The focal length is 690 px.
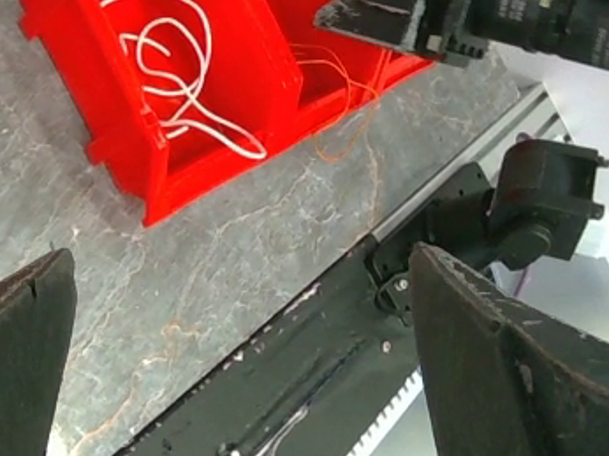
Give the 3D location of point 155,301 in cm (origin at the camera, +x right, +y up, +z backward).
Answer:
(-9.6, -4.7, -44.2)

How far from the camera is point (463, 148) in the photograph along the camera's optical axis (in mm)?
704

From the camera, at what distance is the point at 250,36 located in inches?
17.75

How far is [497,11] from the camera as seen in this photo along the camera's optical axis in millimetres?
406

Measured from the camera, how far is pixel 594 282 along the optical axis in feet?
2.650

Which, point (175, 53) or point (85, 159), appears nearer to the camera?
point (85, 159)

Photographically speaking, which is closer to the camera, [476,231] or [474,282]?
[474,282]

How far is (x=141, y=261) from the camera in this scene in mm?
440

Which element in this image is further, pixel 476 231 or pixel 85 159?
pixel 476 231

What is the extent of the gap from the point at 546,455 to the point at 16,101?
1.285 feet

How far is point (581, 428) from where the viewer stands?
0.077 m

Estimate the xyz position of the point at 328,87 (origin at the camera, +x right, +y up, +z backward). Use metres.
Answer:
(0.019, 0.116, -0.565)

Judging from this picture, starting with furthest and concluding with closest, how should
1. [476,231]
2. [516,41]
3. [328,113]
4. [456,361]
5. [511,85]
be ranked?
[511,85]
[476,231]
[328,113]
[516,41]
[456,361]

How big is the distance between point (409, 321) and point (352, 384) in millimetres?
82

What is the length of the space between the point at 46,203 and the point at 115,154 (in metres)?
0.051

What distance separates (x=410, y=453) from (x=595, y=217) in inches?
8.97

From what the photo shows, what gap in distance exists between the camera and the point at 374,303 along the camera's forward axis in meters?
0.568

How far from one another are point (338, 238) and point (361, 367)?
101mm

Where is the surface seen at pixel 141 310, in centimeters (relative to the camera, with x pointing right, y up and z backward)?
(-10.3, -5.2, -43.4)

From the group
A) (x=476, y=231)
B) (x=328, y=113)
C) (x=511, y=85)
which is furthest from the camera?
(x=511, y=85)

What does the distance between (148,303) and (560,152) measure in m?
0.328

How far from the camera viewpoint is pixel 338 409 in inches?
20.43

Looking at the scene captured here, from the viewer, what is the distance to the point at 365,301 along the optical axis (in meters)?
0.563
